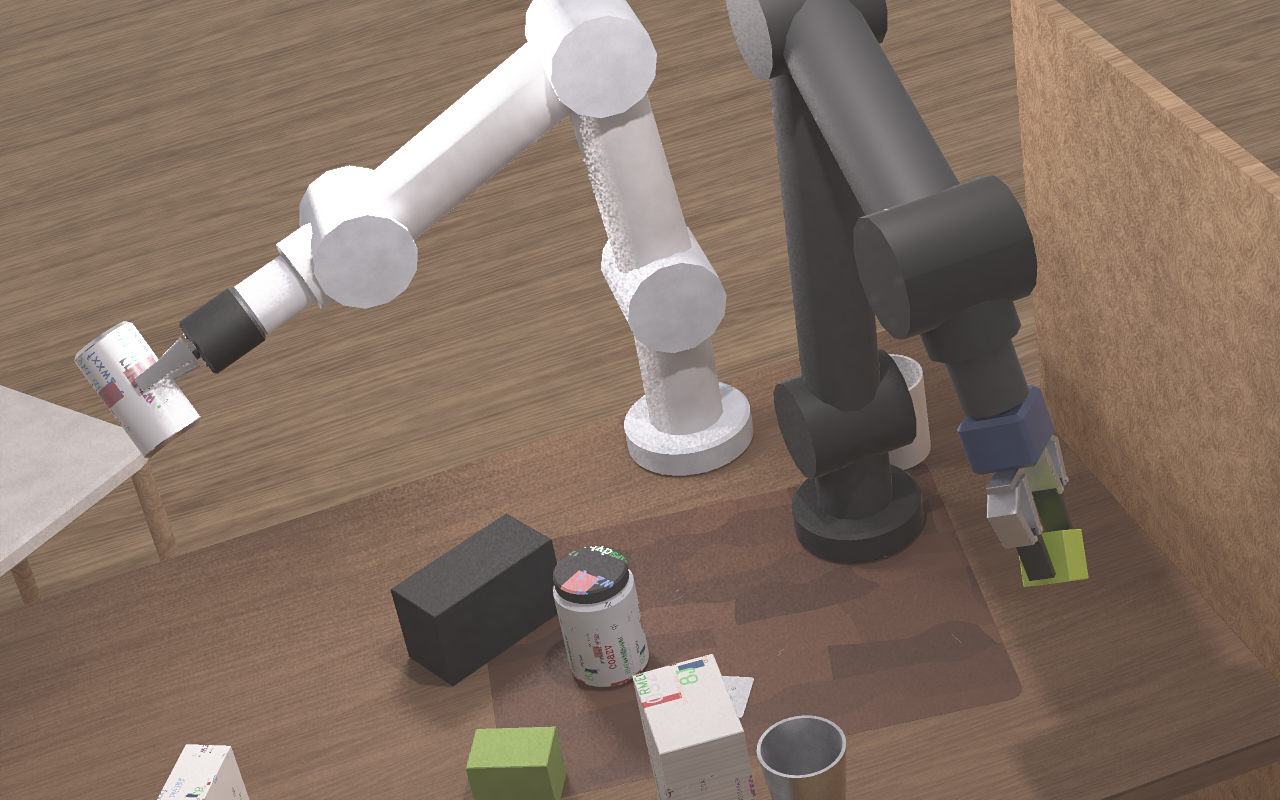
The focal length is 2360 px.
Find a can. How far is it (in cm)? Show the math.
Position in the image: (132, 406)
Edges: (98, 336), (176, 442)
Span in pixels = √((176 − 98)² + (442 − 336)²) = 132 px
Physical span ≈ 12.5 cm
Distance from the camera = focal length × physical span / span in pixels = 2360 × 12.5 / 132 = 223.5 cm
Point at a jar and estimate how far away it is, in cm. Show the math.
Position in the image: (600, 616)
Edges: (584, 548), (616, 685)
Span in pixels = √((616 − 584)² + (685 − 548)²) = 141 px
Physical span ≈ 12.9 cm
Distance from the camera = focal length × physical span / span in pixels = 2360 × 12.9 / 141 = 215.9 cm
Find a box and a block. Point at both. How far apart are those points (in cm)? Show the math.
Box: pixel (477, 599), depth ≈ 219.5 cm
Block: pixel (516, 764), depth ≈ 202.8 cm
Gap in the image plane ≈ 13.6 cm
Depth gap = 219.5 − 202.8 = 16.7 cm
Distance = √(gap in the image plane² + depth gap²) = √(13.6² + 16.7²) = 21.5 cm
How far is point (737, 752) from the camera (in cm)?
185.9
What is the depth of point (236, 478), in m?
3.808
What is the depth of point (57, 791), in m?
2.180
